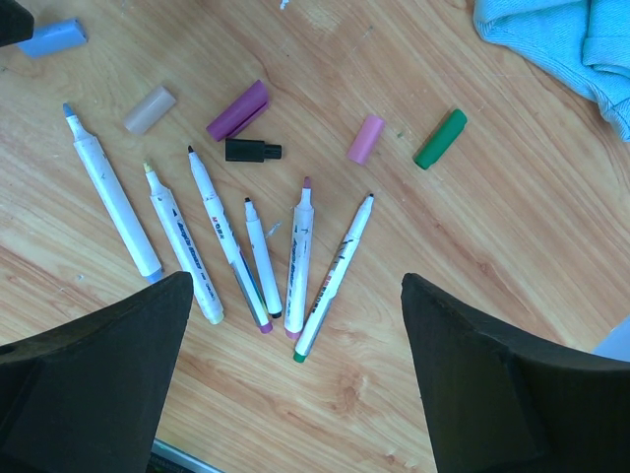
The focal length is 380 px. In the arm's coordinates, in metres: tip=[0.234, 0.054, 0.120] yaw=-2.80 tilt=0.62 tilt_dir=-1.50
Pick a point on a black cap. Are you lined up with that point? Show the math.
Black cap: pixel (239, 150)
Going straight down, the gripper lands at: (270, 220)
Gap right in the image: about -0.018 m
Gap up in the image: about 0.046 m
Image right, in the arm's axes = (cos(yaw), sin(yaw)) = (cos(-2.80), sin(-2.80)) = (-0.942, -0.335)
Image up, in the arm's axes = (-sin(yaw), cos(yaw)) = (0.335, -0.942)
Move = gap right * image right + gap up * image up = -0.018 * (-0.942, -0.335) + 0.046 * (0.335, -0.942) = (0.032, -0.037) m
Target = tip + move = (0.234, 0.054) + (0.032, -0.037) = (0.266, 0.017) m
Distance to move = sqrt(0.032^2 + (-0.037)^2) = 0.049 m
Lined up (within 0.02 m)? 0.049 >= 0.02, so no
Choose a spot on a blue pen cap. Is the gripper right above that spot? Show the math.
Blue pen cap: pixel (53, 38)
Going straight down, the gripper lands at: (270, 220)
Gap right in the image: about -0.110 m
Gap up in the image: about 0.103 m
Image right, in the arm's axes = (cos(yaw), sin(yaw)) = (cos(-2.80), sin(-2.80)) = (-0.942, -0.335)
Image up, in the arm's axes = (-sin(yaw), cos(yaw)) = (0.335, -0.942)
Move = gap right * image right + gap up * image up = -0.110 * (-0.942, -0.335) + 0.103 * (0.335, -0.942) = (0.138, -0.060) m
Target = tip + move = (0.234, 0.054) + (0.138, -0.060) = (0.372, -0.006) m
Distance to move = sqrt(0.138^2 + (-0.060)^2) = 0.150 m
Lined up (within 0.02 m)? 0.150 >= 0.02, so no
